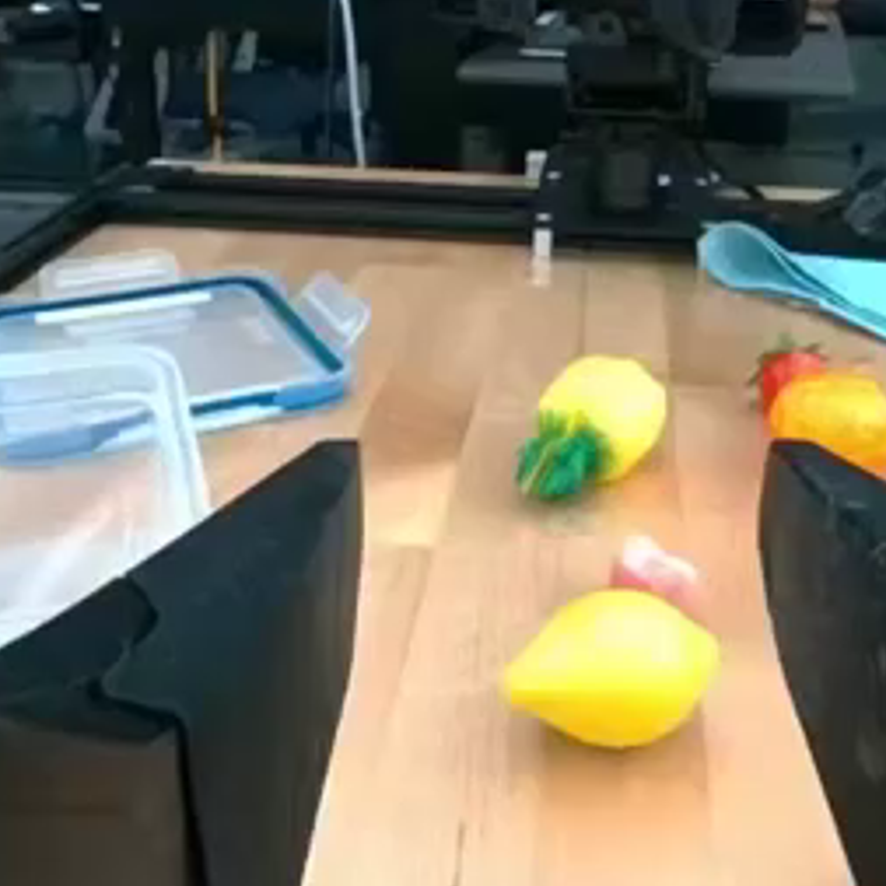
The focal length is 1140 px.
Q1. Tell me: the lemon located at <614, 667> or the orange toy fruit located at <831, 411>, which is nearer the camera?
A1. lemon

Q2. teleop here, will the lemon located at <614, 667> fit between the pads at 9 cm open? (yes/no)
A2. Yes.

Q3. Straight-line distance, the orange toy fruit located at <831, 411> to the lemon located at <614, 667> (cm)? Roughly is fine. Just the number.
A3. 20

